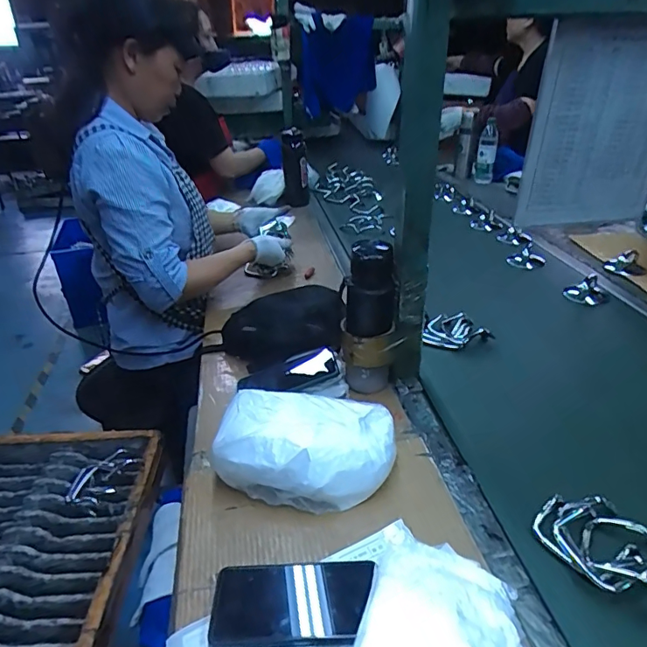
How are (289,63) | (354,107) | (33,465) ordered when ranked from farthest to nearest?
(354,107) → (289,63) → (33,465)

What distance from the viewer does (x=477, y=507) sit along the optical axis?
23.17 inches

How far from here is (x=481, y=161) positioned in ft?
5.752

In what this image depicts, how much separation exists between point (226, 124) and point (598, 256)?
157.9 cm

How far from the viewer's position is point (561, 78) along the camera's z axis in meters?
0.627

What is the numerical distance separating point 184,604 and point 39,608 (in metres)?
0.366

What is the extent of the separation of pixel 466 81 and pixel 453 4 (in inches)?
72.21

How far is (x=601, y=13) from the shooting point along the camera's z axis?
23.10 inches

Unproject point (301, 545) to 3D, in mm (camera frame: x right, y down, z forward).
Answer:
(-25, 245, 546)

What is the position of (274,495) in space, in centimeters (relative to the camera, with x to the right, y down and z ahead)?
(-5.9, 20.5, 59.0)

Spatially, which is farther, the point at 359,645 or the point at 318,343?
the point at 318,343

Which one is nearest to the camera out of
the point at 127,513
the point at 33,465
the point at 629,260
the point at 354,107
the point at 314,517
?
the point at 314,517

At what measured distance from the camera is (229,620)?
46.9 cm

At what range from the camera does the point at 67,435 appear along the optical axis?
98.0cm

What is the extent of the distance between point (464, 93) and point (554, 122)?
1705 mm

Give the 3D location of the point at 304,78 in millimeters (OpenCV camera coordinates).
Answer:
(-76, -997, 2008)

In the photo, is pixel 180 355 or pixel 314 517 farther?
pixel 180 355

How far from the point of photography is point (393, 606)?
449 mm

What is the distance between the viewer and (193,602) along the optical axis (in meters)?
0.494

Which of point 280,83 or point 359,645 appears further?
point 280,83

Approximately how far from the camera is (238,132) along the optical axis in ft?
7.429

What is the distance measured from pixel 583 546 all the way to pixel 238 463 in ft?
1.269

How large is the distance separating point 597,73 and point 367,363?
48.6 centimetres
